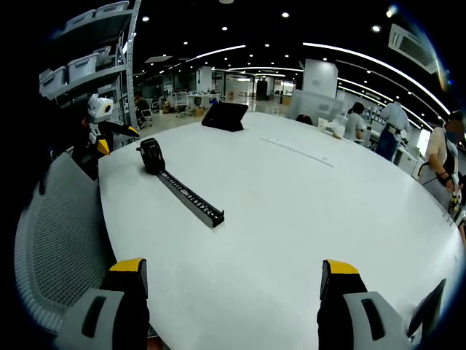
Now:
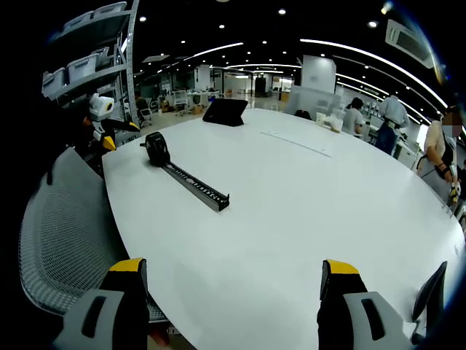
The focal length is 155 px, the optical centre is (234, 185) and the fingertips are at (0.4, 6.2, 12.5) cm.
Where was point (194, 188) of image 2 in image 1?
[188, 201]
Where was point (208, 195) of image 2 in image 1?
[202, 210]
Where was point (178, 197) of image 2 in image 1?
[171, 209]
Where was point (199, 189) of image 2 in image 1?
[193, 202]
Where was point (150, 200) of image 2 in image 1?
[143, 212]
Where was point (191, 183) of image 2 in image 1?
[185, 195]
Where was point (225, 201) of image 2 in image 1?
[220, 217]
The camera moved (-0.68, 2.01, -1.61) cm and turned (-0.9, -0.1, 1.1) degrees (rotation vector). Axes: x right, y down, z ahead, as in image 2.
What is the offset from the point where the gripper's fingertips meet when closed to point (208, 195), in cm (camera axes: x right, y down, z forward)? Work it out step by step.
Match in image 1: (202, 210)
Lens distortion: small
Without the rotation = (202, 210) rotated by (0.9, 0.1, -1.1) degrees = (203, 208)
Shift in y = 208 − 195 = 13 px
Pixels from centre = 208 − 185 = 23 px
Depth = (focal length × move down − pixels from centre × move ahead) ÷ shift = (155 × 2.01 − 23 × (-1.61)) ÷ 13 = (311.55 − (-37.03)) ÷ 13 = 348.58 ÷ 13 = 26.8 cm
Right of the camera ≈ -4.6 cm
Down from the camera ≈ 1.9 cm
Offset = (right, down, depth) − fingertips = (-4.6, 1.9, 26.8) − (0.4, 6.2, 12.5) = (-5.0, -4.3, 14.3) cm
Between the fingers? no
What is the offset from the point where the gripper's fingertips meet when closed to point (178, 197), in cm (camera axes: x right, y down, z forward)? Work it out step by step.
Match in image 1: (171, 209)
Lens distortion: too large to triangulate
Depth ≈ 28.1 cm
Right of the camera ≈ -10.9 cm
Down from the camera ≈ 2.3 cm
Offset = (right, down, depth) − fingertips = (-10.9, 2.3, 28.1) − (0.4, 6.2, 12.5) = (-11.3, -3.9, 15.6) cm
Between the fingers? no
